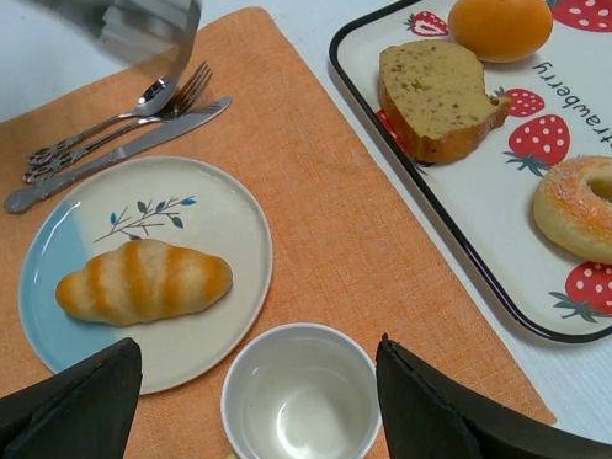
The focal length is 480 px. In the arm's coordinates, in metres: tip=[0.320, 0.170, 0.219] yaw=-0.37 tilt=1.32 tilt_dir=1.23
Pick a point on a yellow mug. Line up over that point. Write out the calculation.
Yellow mug: at (301, 404)
Spot straight below the gripper: (297, 440)
Gap right in the image ~ 0.003 m
Gap up in the image ~ 0.023 m
Image right, in the arm's axes = (cos(yaw), sin(yaw)) = (cos(-0.37), sin(-0.37)) = (0.932, -0.362)
Image up, in the arm's axes = (-sin(yaw), cos(yaw)) = (0.362, 0.932)
Move = gap right * image right + gap up * image up = 0.003 * (0.932, -0.362) + 0.023 * (0.362, 0.932) = (0.011, 0.020) m
Goal = tip + move = (0.320, 0.170) + (0.011, 0.020) = (0.331, 0.190) m
Length of the move = sqrt(0.011**2 + 0.020**2) = 0.023 m
Lined up before the move (within 0.02 m)? 0.023 >= 0.02, so no
